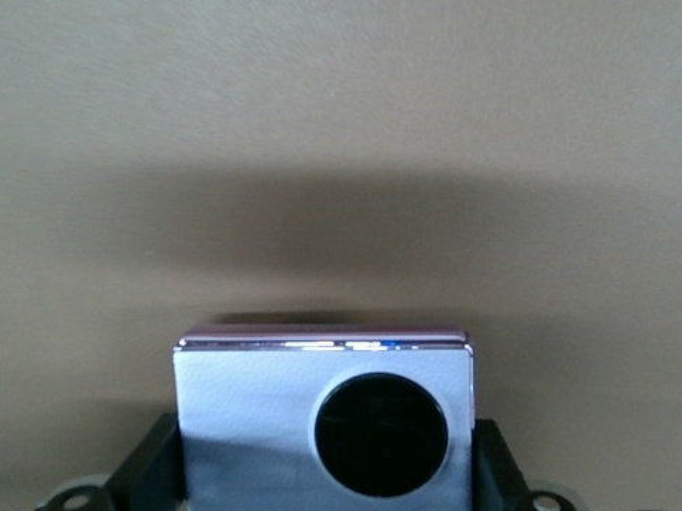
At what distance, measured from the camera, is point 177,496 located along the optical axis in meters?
0.15

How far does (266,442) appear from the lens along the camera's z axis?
0.451 ft

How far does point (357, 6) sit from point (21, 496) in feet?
0.58

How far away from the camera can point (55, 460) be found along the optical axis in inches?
6.74

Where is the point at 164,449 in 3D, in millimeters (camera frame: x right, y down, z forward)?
(-44, 48, 139)

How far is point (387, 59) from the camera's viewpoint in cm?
14.8

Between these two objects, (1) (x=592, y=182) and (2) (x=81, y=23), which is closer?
(2) (x=81, y=23)

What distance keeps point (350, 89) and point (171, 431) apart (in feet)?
0.34

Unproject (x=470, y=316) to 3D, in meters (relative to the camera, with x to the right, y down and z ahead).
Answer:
(0.040, 0.019, 0.170)

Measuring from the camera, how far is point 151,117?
147 millimetres

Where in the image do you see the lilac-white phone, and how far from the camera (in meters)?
(261,435), 0.137 meters

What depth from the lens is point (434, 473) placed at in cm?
13.2

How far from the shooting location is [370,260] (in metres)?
0.16

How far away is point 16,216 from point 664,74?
0.620 feet

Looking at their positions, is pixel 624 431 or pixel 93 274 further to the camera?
pixel 624 431

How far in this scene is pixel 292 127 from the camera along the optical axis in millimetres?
151

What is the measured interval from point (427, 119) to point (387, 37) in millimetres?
25

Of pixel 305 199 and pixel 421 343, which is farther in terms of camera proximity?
pixel 305 199
